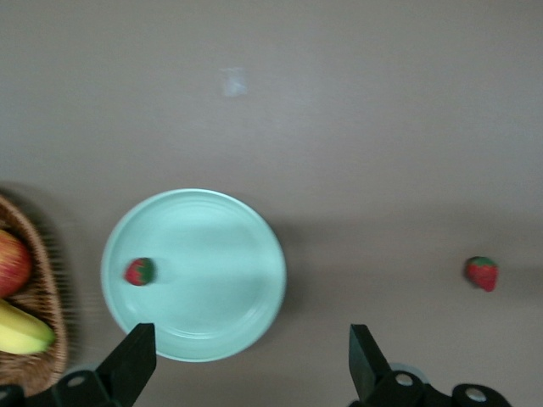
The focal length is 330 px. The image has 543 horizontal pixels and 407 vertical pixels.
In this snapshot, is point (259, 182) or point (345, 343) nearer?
point (259, 182)

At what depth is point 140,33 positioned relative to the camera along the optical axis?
351 millimetres

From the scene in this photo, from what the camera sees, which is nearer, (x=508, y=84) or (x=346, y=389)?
(x=508, y=84)

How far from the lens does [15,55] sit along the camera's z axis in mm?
349

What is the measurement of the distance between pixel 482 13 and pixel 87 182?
1.569 ft

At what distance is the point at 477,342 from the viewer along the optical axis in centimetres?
41.0

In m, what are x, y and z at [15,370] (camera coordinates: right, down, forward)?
(-0.302, 0.190, 0.382)

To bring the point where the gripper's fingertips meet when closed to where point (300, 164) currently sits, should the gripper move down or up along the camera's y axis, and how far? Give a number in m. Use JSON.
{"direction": "up", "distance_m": 0.111}

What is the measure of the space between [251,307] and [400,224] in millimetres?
200

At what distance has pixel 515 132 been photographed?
0.379m

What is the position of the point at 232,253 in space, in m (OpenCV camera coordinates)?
(-0.048, 0.054, 0.381)

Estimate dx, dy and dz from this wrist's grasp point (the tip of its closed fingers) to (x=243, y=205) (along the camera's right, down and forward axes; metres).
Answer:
(-0.023, -0.064, 0.189)

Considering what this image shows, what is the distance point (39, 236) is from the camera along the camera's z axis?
337 millimetres

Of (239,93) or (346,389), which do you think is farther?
(346,389)

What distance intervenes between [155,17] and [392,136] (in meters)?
0.290

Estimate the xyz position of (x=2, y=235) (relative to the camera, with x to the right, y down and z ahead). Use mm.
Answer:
(-271, 28, 326)

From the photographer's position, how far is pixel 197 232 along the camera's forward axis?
0.377m

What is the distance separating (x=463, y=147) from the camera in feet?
1.243

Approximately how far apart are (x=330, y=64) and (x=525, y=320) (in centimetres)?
39.6

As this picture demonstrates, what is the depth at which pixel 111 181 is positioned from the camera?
0.369 m

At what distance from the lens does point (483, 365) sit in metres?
0.414

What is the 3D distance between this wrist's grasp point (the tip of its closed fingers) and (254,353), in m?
0.264

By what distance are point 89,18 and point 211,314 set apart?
1.157ft

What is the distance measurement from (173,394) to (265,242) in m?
0.227

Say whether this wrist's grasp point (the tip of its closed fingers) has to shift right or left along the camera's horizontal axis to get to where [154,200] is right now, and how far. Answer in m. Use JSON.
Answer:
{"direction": "left", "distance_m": 0.118}
